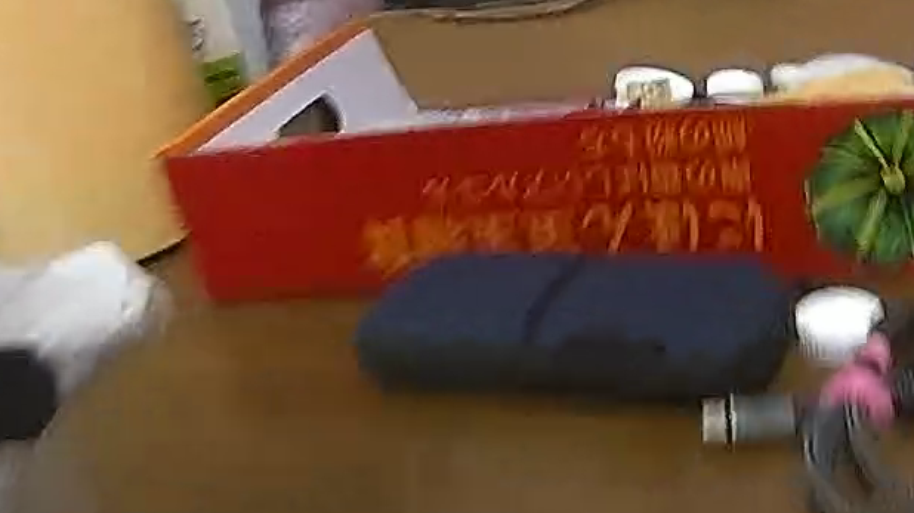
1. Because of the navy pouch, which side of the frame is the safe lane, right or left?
left
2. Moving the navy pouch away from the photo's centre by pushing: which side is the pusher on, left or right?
left
